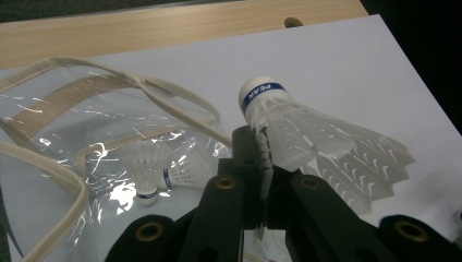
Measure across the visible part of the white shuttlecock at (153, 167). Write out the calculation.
True size ≈ 4.9 cm
Endpoints: (131, 177), (167, 161)
Size in the image = √((167 - 131)² + (177 - 161)²) = 39 px
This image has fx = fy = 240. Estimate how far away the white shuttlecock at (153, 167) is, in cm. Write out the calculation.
Distance = focal length · true size / size in the image = 240 · 4.9 / 39 = 30.2 cm
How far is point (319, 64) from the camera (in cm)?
48.8
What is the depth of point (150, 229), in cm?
5.9
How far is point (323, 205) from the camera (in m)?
0.06
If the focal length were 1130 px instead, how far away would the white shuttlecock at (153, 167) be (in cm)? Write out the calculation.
Distance = focal length · true size / size in the image = 1130 · 4.9 / 39 = 142.0 cm
